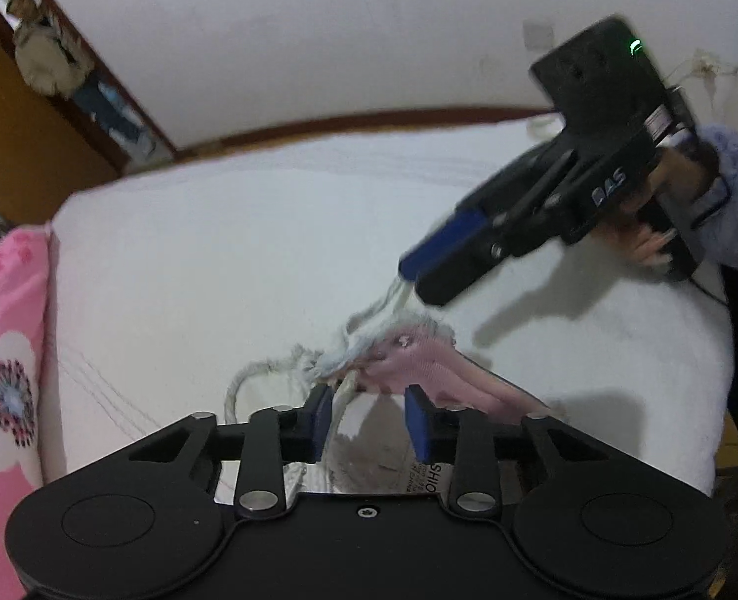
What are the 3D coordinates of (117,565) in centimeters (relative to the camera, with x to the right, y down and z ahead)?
(-3.9, 4.0, 3.5)

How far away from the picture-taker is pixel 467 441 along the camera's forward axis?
8.4 centimetres

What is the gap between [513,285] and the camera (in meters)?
0.29

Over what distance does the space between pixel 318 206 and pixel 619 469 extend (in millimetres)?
409

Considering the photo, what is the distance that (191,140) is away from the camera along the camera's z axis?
5.420 ft

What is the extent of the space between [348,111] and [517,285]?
123.3 centimetres

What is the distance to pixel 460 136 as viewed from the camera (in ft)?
1.28

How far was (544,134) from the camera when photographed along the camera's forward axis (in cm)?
35.0

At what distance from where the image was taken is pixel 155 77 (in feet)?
4.03

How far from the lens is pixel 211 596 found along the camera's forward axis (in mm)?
35

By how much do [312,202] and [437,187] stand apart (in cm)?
15.2

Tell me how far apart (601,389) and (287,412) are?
240mm

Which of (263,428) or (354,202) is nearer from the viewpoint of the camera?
(263,428)

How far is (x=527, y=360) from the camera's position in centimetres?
26.2

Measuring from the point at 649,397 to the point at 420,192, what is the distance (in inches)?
11.71

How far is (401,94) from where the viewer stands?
3.727 feet

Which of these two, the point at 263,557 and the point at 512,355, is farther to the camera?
the point at 512,355

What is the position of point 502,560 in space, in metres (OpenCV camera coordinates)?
(0.021, 0.040, 0.044)

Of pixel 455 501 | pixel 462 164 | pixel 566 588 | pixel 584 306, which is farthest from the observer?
pixel 462 164

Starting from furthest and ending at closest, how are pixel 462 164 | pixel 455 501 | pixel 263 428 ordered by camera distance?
pixel 462 164
pixel 263 428
pixel 455 501

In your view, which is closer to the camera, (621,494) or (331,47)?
(621,494)

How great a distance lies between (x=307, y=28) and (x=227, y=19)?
1.003 ft

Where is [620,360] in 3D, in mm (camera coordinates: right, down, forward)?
(196, 46, 236)
